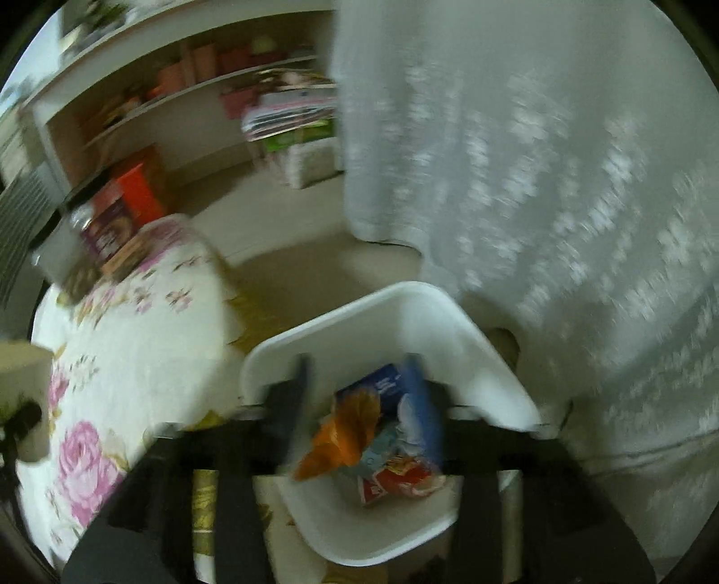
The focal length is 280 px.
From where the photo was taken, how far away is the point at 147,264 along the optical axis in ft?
1.101

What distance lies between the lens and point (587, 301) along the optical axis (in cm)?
25.1

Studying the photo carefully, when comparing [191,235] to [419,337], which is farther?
[191,235]

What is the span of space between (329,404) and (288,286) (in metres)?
0.332

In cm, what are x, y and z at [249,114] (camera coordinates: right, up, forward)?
(-36.4, 58.9, 71.9)

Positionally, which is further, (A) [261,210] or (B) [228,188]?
(B) [228,188]

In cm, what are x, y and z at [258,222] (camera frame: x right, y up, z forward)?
(-31.8, 22.2, 80.8)

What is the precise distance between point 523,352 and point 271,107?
3.115 ft

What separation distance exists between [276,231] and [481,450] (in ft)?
2.615

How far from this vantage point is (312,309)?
600mm

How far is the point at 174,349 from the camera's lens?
0.252 metres

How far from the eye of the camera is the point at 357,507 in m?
0.324

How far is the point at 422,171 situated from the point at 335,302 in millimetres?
331

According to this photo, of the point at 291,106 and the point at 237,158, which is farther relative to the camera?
the point at 237,158

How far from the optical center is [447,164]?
1.216ft

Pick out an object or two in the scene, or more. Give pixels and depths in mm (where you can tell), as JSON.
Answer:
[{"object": "red wrapper", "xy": [400, 485], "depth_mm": 258}, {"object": "orange peel", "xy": [342, 436]}, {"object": "blue packet", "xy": [387, 383], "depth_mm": 396}, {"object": "white bin", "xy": [396, 324], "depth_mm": 332}]

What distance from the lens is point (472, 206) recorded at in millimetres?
344

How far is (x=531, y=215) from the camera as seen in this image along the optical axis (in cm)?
28.8
